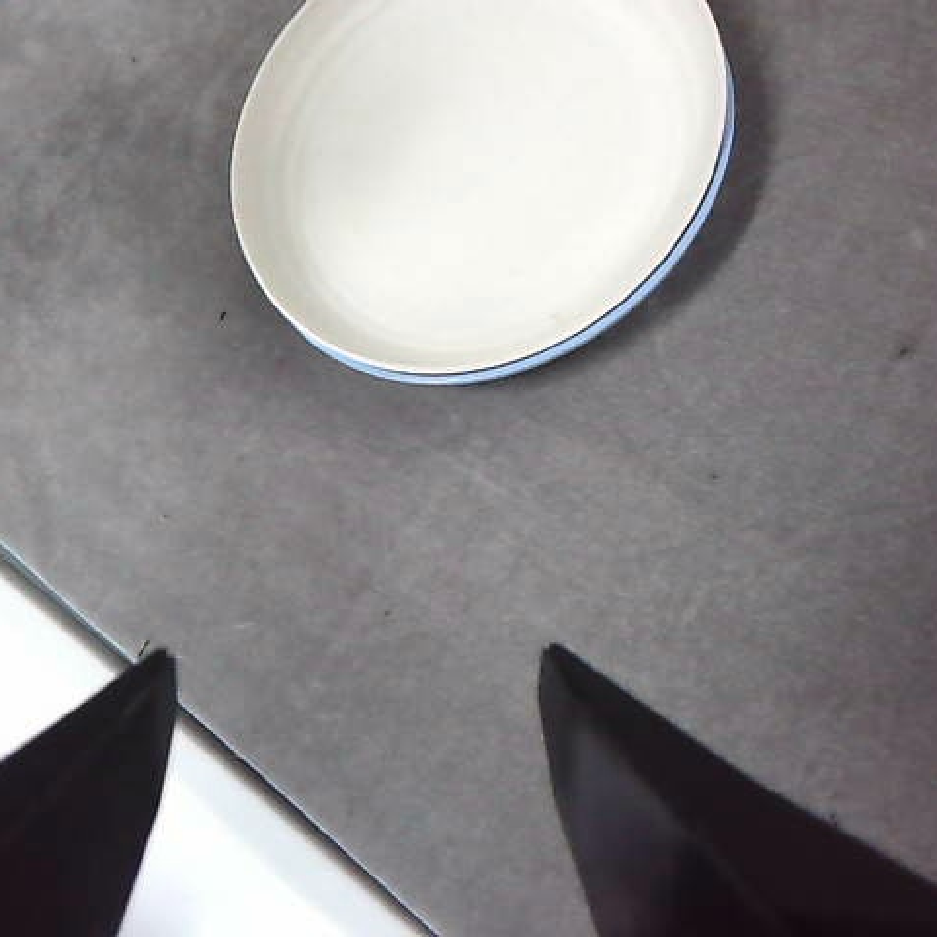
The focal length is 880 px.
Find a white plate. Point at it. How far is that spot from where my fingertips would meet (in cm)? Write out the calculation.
Where the fingertips would meet: at (360, 677), depth ~ 12.3 cm
White plate: at (469, 176), depth ~ 38.0 cm
Ahead = object depth - fingertip depth = 38.0 - 12.3 = 25.7 cm
Right of the fingertips ~ 4.9 cm
Down from the fingertips ~ -15.4 cm
Straight-line distance = sqrt(ahead**2 + right**2 + down**2) = sqrt(25.7**2 + 4.9**2 + (-15.4)**2) = 30.4 cm
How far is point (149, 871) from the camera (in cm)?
35.4
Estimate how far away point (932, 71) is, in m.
0.321
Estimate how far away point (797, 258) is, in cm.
32.2
